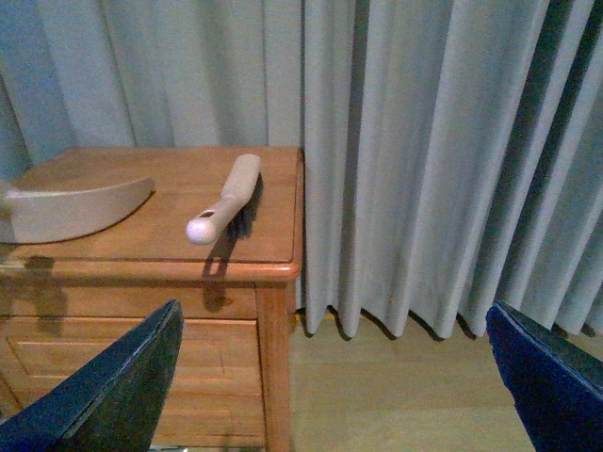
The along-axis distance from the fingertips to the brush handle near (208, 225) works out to 20 centimeters.
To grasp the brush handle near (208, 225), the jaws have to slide left.
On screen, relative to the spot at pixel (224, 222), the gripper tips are lower.
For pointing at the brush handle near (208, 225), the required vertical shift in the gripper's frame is down.
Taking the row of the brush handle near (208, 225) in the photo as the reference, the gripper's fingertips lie below it.
